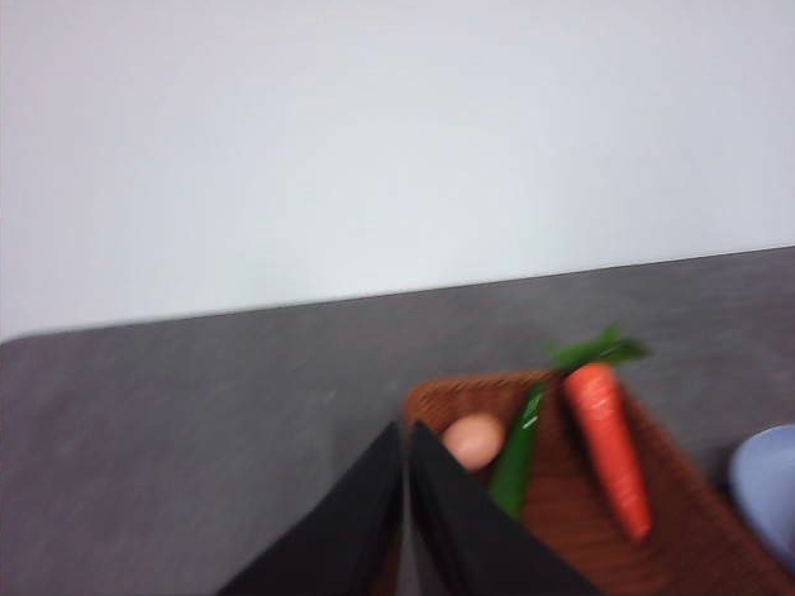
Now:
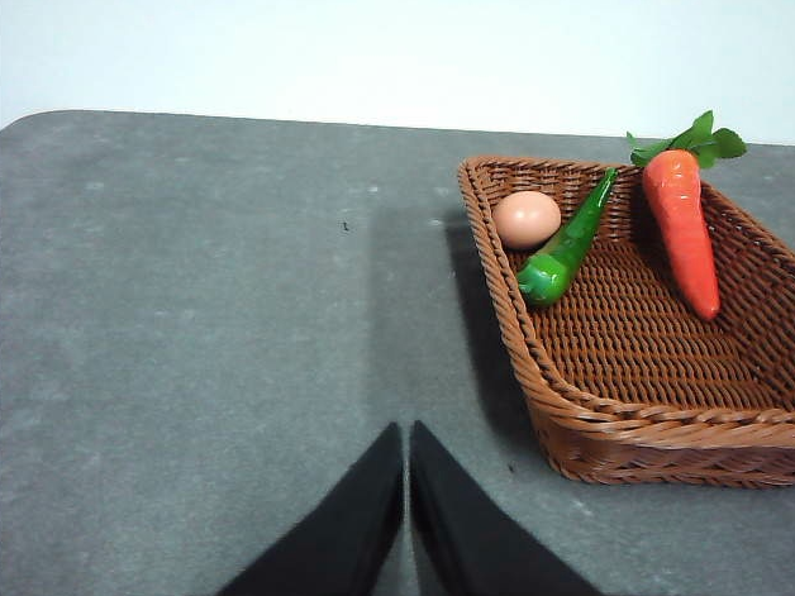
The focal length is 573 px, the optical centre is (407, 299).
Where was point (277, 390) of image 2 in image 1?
out of view
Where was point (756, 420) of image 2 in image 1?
out of view
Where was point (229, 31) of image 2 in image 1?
[173, 246]
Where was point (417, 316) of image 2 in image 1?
hidden
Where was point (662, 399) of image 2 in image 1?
out of view
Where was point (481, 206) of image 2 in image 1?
hidden
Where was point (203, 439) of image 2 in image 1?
out of view
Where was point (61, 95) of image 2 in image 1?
[14, 324]
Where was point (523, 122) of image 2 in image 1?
[457, 276]
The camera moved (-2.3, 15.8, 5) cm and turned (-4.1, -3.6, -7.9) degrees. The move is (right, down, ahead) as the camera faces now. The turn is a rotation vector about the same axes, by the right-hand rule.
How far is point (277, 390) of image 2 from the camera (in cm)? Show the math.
Same point in image 1: out of view, so can't triangulate
Estimated depth ~ 31.2 cm
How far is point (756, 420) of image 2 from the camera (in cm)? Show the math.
Same point in image 1: out of view, so can't triangulate
Estimated depth ~ 22.3 cm
